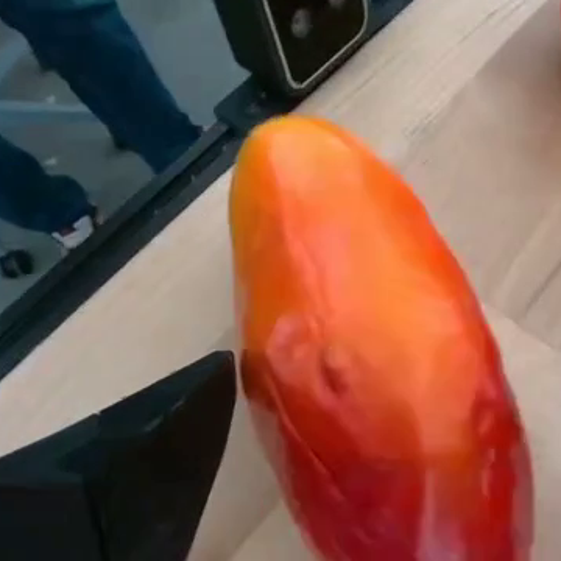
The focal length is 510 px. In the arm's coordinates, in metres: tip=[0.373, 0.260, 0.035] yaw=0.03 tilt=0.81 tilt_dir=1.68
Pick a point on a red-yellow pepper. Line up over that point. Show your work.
Red-yellow pepper: pixel (374, 359)
Where the gripper would land: (401, 368)
Error right in the image ≈ -0.005 m
Error up in the image ≈ -0.004 m
Image right, in the arm's axes = (cos(yaw), sin(yaw)) = (cos(0.03), sin(0.03)) = (1.000, 0.030)
Image up, in the arm's axes = (-sin(yaw), cos(yaw)) = (-0.030, 1.000)
Move = error right × image right + error up × image up = -0.005 × (1.000, 0.030) + (-0.004) × (-0.030, 1.000) = (-0.005, -0.004) m
Target = tip + move = (0.373, 0.260) + (-0.005, -0.004) = (0.368, 0.256) m
Distance to move = √((-0.005)² + (-0.004)²) = 0.006 m
Lined up to begin with (within 0.02 m)? 0.006 < 0.02, so yes
